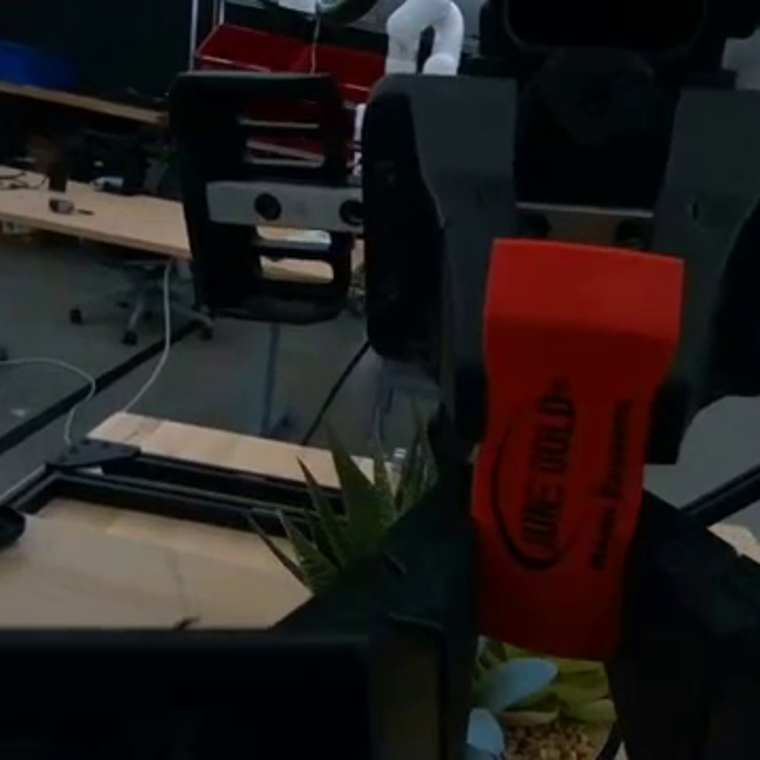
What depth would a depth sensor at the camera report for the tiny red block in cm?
approximately 7.9 cm
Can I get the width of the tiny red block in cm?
approximately 1.9 cm
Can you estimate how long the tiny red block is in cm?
approximately 5.0 cm
